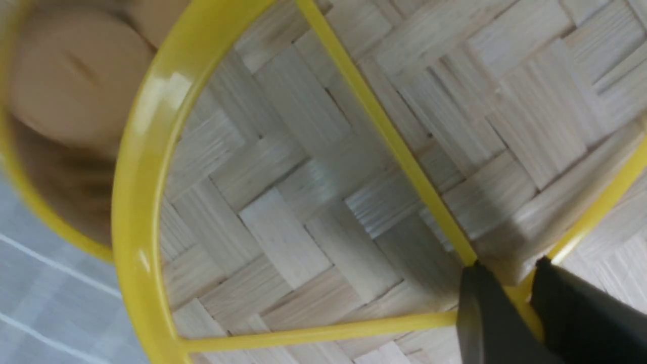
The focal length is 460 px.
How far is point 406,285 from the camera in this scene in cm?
14.0

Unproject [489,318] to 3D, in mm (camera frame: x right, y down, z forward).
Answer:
(34, 28, 96)

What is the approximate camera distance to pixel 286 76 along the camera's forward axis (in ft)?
0.425

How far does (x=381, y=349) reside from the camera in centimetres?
14.6

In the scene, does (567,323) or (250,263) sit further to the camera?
(250,263)

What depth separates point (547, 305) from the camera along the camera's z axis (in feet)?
0.358

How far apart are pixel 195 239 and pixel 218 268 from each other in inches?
0.45

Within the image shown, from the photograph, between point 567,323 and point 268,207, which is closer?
point 567,323

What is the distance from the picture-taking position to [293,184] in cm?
13.5

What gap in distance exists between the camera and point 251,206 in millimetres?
138

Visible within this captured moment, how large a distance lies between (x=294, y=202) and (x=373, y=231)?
2.5cm

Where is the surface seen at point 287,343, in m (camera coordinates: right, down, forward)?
(-0.012, 0.050, 0.147)

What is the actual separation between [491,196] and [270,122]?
67 millimetres

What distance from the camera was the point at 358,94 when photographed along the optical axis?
0.128 metres

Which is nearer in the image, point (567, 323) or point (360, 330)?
point (567, 323)

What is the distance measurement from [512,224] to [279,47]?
3.26 inches

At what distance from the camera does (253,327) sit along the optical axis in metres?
0.147

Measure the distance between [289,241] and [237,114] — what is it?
41mm

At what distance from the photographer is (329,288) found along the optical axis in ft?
0.467

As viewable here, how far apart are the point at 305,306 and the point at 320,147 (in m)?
0.051

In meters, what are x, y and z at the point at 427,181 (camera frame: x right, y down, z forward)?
(0.030, -0.001, 0.132)
